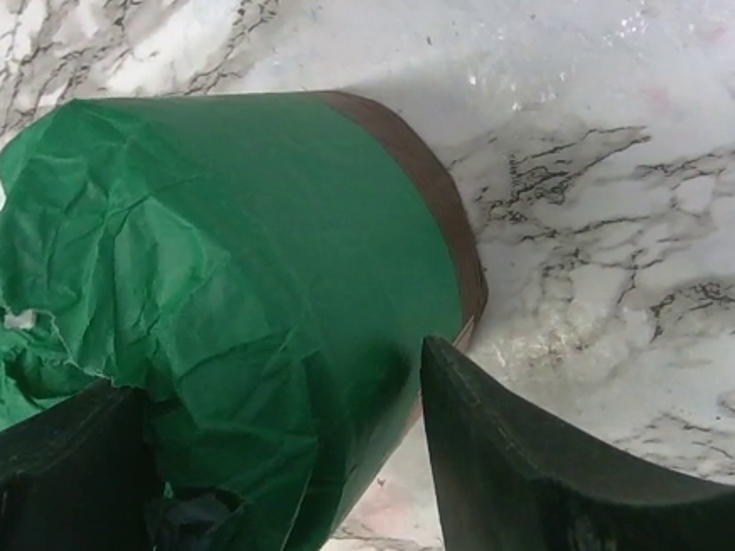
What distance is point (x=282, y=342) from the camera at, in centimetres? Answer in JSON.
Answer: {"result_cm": 11.7}
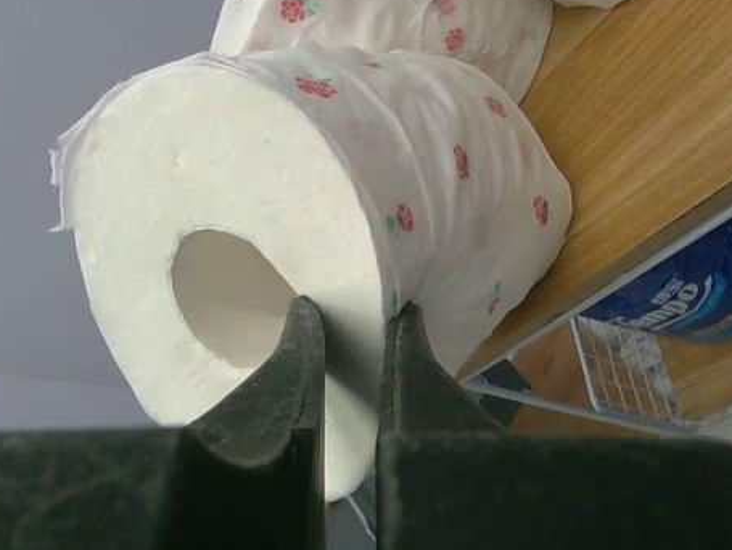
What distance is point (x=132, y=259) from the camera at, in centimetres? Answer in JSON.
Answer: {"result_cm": 17.0}
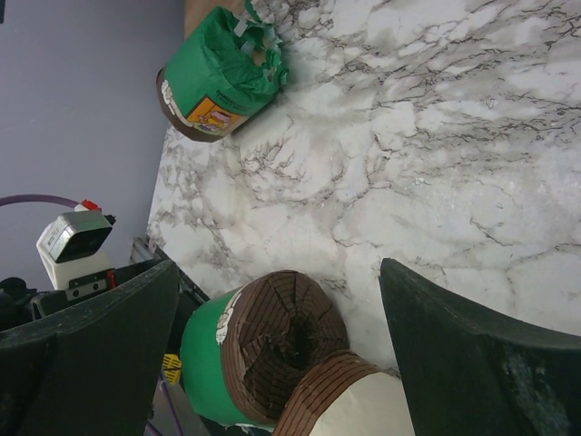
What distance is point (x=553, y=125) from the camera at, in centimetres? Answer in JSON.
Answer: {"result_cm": 20.5}
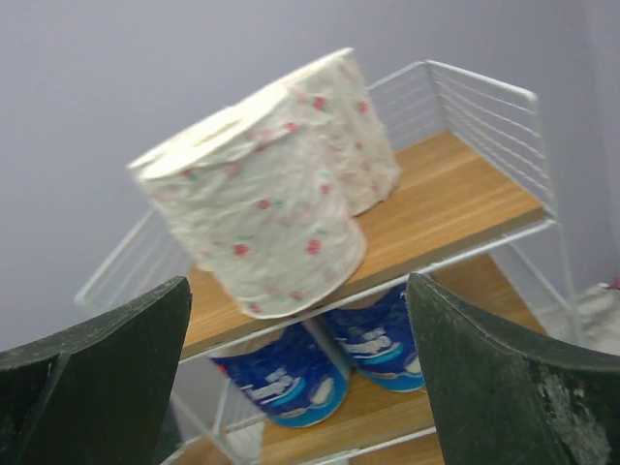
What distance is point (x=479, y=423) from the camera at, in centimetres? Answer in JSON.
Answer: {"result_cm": 8.3}
